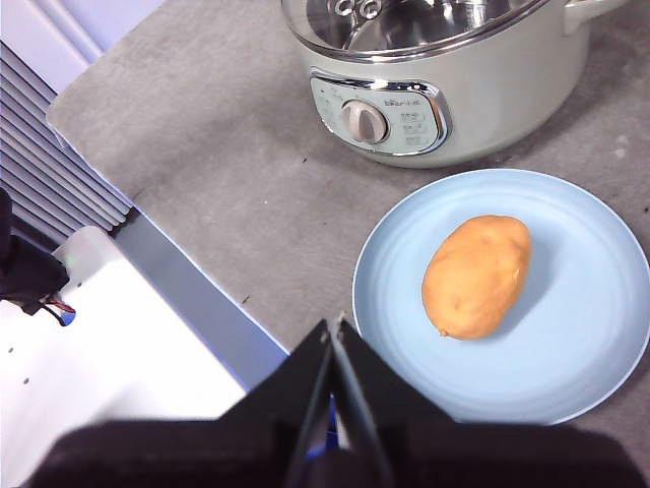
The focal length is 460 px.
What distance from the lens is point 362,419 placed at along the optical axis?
3.36 inches

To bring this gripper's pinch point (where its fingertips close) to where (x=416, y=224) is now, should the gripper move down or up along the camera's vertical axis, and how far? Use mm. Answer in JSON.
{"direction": "up", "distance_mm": 41}

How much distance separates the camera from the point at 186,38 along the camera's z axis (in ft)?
2.23

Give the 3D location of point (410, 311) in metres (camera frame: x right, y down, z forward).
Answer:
(0.060, 0.053, 0.355)

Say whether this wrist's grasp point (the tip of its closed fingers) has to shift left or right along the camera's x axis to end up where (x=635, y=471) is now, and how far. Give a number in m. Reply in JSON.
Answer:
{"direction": "right", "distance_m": 0.036}

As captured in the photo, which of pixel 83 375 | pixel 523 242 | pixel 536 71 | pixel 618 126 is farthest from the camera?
pixel 83 375

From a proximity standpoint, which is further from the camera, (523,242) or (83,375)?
(83,375)

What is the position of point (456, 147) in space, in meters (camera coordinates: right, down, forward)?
(0.099, -0.076, 0.366)

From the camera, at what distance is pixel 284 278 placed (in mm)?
412

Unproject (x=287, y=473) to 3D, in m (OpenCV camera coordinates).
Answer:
(-0.007, 0.034, 0.067)

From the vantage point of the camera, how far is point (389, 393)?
89 millimetres

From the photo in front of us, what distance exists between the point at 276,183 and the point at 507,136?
226 millimetres

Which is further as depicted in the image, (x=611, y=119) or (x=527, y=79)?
(x=611, y=119)

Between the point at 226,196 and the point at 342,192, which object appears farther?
the point at 226,196

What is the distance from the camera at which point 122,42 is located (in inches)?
29.05

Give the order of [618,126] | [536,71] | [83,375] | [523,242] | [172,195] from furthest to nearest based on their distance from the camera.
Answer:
[172,195] → [83,375] → [618,126] → [536,71] → [523,242]

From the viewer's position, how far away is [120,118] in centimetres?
62.7

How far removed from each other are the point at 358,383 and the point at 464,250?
0.23 m

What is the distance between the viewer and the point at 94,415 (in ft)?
1.33

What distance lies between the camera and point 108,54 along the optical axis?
73.3 cm

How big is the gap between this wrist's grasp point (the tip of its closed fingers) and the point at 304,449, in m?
0.05

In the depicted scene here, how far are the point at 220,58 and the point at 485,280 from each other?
1.626 ft

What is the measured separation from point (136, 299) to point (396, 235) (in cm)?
26.7

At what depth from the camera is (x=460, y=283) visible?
0.976 ft

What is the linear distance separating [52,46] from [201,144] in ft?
3.29

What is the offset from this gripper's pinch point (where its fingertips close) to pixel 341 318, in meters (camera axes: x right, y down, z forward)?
(0.007, 0.037, 0.243)

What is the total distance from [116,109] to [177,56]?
0.12 meters
